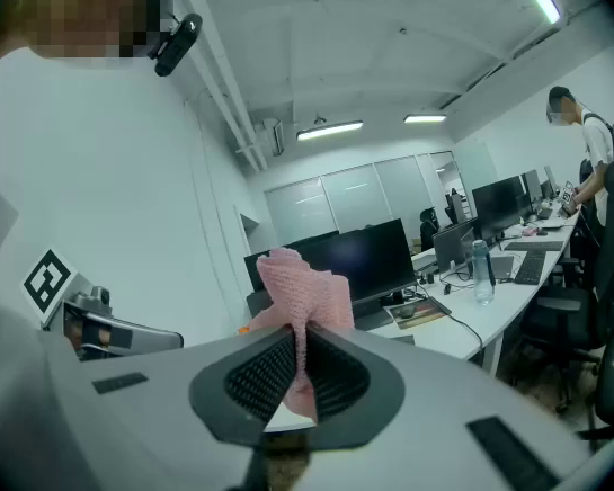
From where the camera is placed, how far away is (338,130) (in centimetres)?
262.2

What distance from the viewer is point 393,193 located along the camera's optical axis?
3.39 m

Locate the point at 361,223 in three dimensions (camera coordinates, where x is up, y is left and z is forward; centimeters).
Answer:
(43.9, -109.3, 335.2)

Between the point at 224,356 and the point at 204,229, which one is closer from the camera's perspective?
the point at 224,356

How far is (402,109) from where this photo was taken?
129.84 inches

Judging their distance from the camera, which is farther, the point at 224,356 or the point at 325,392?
the point at 325,392

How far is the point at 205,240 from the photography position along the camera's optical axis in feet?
3.66

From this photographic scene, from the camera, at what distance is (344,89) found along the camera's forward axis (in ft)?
7.90

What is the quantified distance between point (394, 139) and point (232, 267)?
14.032 feet

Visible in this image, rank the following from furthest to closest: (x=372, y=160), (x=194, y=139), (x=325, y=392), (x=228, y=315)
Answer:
(x=372, y=160) > (x=194, y=139) > (x=228, y=315) > (x=325, y=392)

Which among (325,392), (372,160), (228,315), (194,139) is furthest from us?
(372,160)

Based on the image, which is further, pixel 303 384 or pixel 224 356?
pixel 303 384

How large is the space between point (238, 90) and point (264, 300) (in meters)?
2.04

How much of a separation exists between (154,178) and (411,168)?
14.682 ft

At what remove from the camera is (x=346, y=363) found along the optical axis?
0.07 metres

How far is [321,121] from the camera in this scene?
2.32 m

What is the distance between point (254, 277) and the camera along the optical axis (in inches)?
39.48

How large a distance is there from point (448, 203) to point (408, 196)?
3.839 feet

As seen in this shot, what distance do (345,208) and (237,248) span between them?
2350 mm

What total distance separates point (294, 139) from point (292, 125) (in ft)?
0.93

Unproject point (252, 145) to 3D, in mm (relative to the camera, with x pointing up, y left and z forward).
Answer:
(1507, 806, 2268)

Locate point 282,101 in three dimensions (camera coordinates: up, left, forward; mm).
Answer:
(2442, 396, 2349)

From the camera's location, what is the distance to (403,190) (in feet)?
11.18
